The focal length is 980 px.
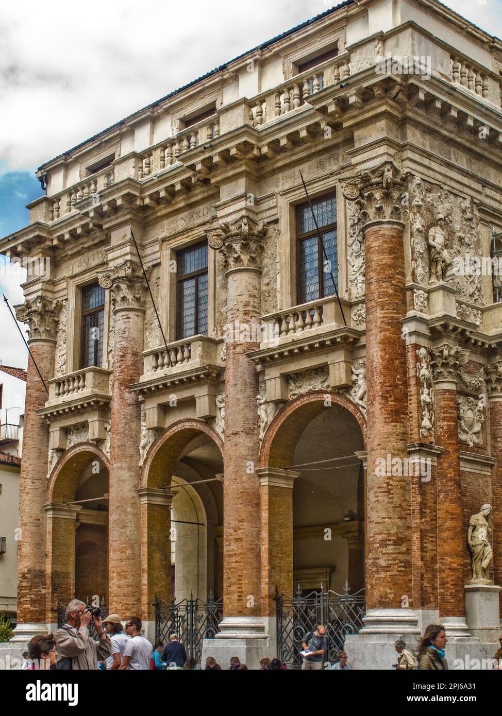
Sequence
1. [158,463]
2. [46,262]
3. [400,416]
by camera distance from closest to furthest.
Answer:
1. [400,416]
2. [158,463]
3. [46,262]

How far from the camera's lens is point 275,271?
23688 mm

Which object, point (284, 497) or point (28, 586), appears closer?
point (284, 497)

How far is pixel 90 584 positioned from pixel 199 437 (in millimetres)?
6557

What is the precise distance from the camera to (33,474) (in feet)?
95.1

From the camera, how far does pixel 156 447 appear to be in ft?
83.6

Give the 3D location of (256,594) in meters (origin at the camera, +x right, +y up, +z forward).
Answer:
(0.13, -5.36, 22.16)

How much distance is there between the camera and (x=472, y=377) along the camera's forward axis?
2180 centimetres

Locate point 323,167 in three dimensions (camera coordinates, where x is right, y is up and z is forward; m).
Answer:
(1.72, 4.51, 23.19)

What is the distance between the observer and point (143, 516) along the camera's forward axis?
83.2ft

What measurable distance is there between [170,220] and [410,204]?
7.92 meters

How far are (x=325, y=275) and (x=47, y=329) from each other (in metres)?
10.7

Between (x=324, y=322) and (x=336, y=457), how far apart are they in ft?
18.3

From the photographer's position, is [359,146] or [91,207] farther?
[91,207]

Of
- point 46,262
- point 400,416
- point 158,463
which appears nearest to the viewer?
point 400,416

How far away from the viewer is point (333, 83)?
22.8 m

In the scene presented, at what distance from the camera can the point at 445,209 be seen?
22266mm

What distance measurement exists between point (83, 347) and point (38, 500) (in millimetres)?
4706

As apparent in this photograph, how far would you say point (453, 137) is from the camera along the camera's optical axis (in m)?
22.7

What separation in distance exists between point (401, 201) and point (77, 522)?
46.8 ft

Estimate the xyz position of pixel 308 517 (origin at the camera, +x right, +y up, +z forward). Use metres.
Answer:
(1.64, -4.55, 27.94)

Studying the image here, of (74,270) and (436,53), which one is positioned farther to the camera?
(74,270)

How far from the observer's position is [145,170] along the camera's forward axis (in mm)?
27516
